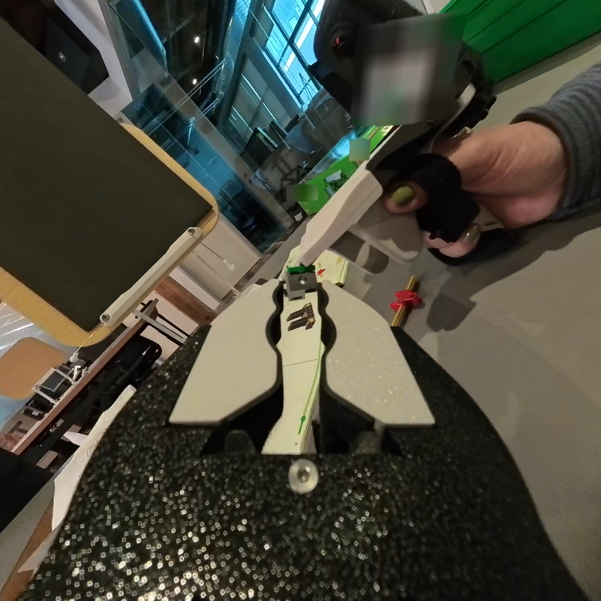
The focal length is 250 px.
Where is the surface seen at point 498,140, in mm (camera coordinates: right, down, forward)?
(108, -87, 137)

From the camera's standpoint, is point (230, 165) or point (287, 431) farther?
point (230, 165)

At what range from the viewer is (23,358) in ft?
4.631

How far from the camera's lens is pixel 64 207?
39.9 centimetres

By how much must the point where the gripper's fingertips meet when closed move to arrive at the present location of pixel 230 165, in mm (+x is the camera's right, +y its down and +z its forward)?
(-1037, -2002, 3609)

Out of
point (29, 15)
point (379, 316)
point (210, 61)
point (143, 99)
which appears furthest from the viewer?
point (210, 61)

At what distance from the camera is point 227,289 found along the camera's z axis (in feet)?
12.826

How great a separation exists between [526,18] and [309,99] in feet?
18.115

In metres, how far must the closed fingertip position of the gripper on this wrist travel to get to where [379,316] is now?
0.056

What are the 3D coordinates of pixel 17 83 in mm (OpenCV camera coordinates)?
(-442, -339, 394)

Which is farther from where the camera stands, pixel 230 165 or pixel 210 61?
pixel 210 61

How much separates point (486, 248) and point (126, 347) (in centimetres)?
185.0

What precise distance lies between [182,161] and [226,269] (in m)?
1.772

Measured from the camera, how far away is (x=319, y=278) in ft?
1.183

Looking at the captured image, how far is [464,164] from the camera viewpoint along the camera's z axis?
0.450 feet

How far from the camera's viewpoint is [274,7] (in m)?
4.337

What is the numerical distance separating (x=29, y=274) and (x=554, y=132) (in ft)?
2.006

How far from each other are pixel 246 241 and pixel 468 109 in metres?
3.898

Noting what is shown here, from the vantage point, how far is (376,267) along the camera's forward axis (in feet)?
0.585

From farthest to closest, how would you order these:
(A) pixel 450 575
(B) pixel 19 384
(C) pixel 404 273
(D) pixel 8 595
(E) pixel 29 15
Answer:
1. (E) pixel 29 15
2. (B) pixel 19 384
3. (D) pixel 8 595
4. (C) pixel 404 273
5. (A) pixel 450 575

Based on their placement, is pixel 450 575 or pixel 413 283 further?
pixel 413 283

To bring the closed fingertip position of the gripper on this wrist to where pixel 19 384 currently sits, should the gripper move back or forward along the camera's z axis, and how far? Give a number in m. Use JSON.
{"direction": "forward", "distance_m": 1.273}

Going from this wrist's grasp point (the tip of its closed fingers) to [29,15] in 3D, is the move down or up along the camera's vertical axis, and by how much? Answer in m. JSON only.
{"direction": "up", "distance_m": 2.704}

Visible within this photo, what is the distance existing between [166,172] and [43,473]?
6.116 ft

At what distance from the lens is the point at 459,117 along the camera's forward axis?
0.539 ft

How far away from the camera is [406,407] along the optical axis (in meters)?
0.067

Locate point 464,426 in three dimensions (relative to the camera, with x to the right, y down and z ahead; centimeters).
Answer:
(4.1, 3.1, 6.2)
